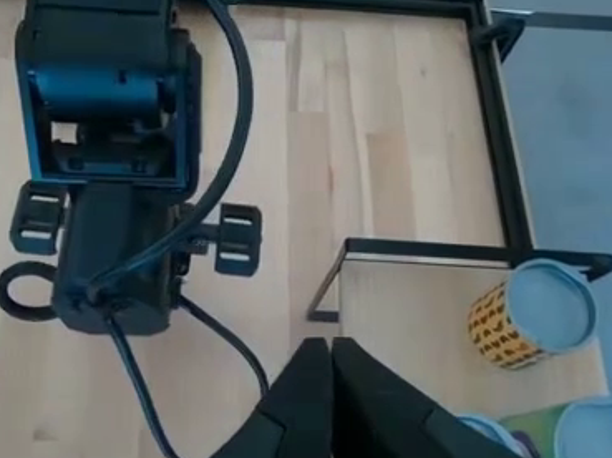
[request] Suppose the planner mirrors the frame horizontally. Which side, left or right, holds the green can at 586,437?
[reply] Left
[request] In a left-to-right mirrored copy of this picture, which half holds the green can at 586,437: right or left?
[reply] Left
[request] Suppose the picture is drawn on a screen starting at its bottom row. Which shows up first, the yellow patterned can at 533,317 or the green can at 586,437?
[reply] The green can
